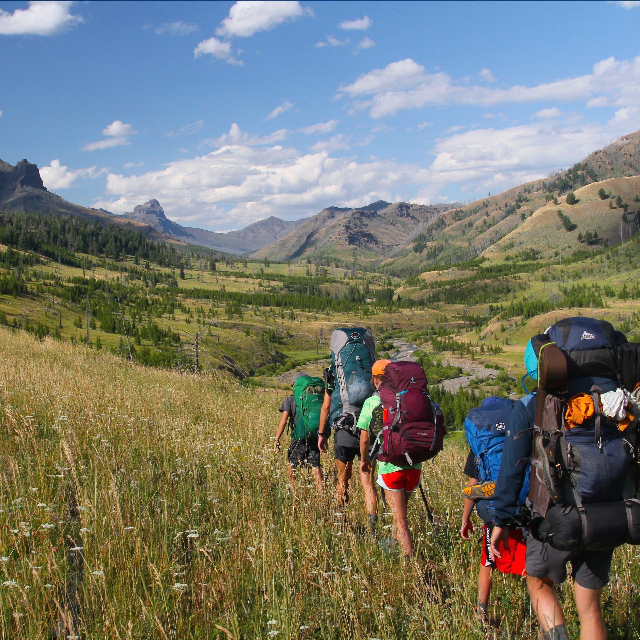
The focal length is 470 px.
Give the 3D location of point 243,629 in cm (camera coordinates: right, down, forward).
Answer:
(-50, 202, 304)

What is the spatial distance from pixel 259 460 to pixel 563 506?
4.08 m

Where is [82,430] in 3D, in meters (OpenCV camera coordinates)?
(-3.00, 1.39, 5.90)

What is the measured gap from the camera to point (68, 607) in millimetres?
3045

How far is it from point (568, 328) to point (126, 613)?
340cm

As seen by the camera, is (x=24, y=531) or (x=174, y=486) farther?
(x=174, y=486)

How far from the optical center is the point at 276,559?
145 inches

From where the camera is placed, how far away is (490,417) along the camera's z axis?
3883 millimetres

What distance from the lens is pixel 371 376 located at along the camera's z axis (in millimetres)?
5660

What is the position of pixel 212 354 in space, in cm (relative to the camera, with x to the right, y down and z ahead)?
(-1529, 494, 6612)

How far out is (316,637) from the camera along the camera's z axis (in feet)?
10.1

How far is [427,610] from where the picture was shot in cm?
324

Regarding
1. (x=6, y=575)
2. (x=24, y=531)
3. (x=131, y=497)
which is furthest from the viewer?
(x=131, y=497)

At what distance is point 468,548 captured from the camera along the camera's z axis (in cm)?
471

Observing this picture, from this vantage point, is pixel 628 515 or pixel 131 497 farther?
pixel 131 497

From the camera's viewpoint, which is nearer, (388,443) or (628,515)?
(628,515)

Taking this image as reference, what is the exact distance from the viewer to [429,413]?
4414 millimetres

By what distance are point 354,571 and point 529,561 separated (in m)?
1.31

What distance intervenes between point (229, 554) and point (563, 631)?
2.47 metres

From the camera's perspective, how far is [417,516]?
16.9 feet

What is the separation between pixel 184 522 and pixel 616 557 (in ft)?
14.2

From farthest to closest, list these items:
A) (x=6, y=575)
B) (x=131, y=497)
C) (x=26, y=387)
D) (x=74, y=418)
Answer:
(x=26, y=387)
(x=74, y=418)
(x=131, y=497)
(x=6, y=575)

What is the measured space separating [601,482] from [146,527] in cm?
342
